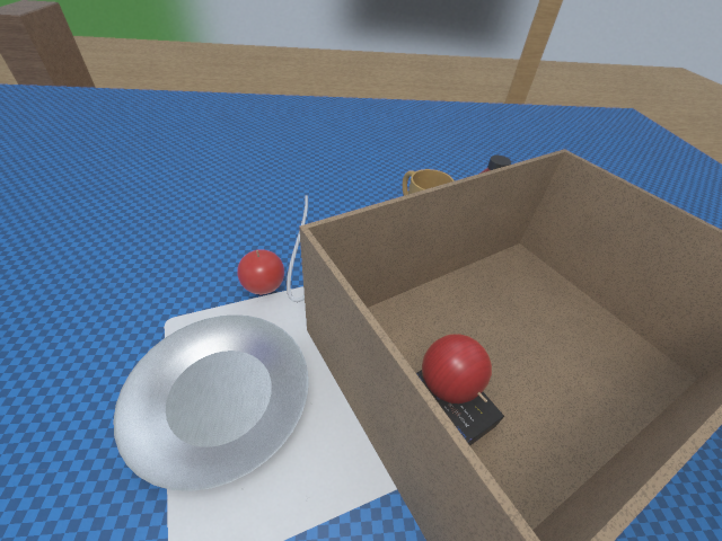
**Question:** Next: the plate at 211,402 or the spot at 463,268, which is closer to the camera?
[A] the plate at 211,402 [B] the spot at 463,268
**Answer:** A

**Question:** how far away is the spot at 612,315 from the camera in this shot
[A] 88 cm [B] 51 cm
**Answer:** B

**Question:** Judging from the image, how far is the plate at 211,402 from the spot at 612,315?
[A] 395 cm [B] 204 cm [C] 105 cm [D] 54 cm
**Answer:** D

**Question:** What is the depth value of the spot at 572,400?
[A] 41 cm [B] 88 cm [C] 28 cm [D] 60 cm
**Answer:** A

